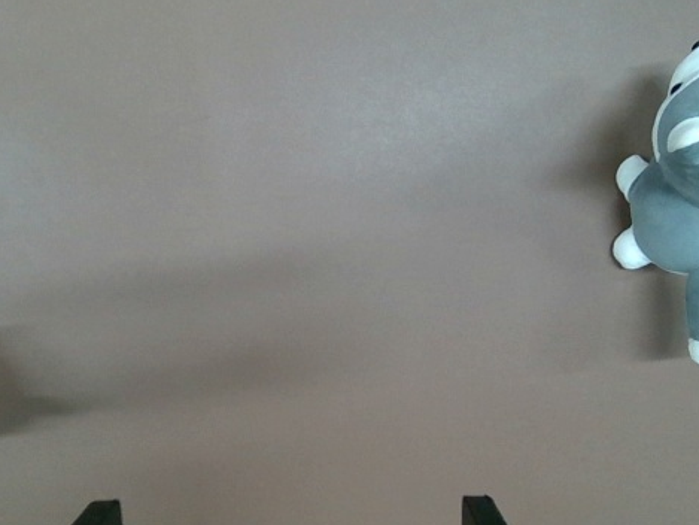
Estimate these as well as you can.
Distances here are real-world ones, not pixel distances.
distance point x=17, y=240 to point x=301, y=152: 12.0 inches
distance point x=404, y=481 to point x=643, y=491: 10.5 inches
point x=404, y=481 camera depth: 24.7 inches
